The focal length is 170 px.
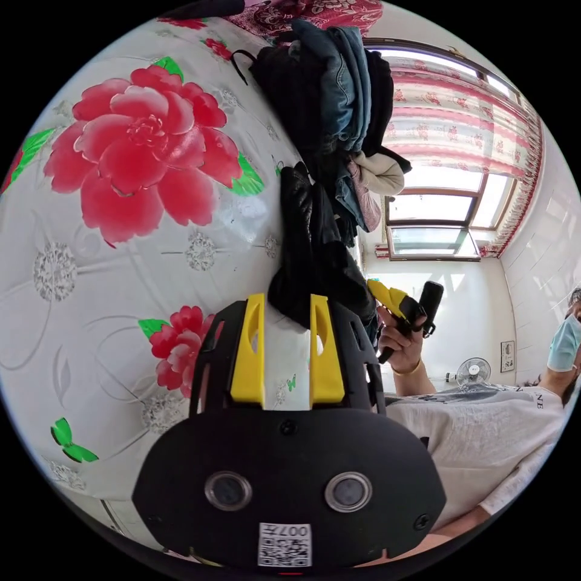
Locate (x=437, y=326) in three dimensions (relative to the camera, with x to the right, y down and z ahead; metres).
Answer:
(1.889, 0.401, 1.691)

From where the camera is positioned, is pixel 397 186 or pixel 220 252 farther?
pixel 397 186

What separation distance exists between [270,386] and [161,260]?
0.634ft

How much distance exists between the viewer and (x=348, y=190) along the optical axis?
452 millimetres

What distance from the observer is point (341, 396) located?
6.0cm

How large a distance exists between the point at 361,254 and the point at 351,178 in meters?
1.964

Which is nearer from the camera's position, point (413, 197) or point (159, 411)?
point (159, 411)

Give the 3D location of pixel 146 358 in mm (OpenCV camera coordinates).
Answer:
(-94, 40, 80)

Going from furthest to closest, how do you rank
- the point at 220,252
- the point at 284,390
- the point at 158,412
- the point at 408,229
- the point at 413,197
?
the point at 408,229 → the point at 413,197 → the point at 284,390 → the point at 220,252 → the point at 158,412

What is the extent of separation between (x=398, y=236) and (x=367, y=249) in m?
0.518

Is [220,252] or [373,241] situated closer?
[220,252]

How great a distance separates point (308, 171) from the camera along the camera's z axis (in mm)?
372

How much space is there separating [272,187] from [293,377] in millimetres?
307

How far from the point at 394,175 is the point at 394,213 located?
2013 millimetres

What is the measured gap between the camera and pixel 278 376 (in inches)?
8.95

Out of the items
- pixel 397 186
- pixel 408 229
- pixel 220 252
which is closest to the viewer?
pixel 220 252

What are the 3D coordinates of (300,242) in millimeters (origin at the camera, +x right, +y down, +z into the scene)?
(11, -71, 222)

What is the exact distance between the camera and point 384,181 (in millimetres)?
464

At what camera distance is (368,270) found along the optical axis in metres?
2.407

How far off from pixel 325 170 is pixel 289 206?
30.1 cm

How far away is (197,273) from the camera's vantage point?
12.3cm

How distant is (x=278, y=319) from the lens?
0.237 metres

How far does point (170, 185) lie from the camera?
91 mm
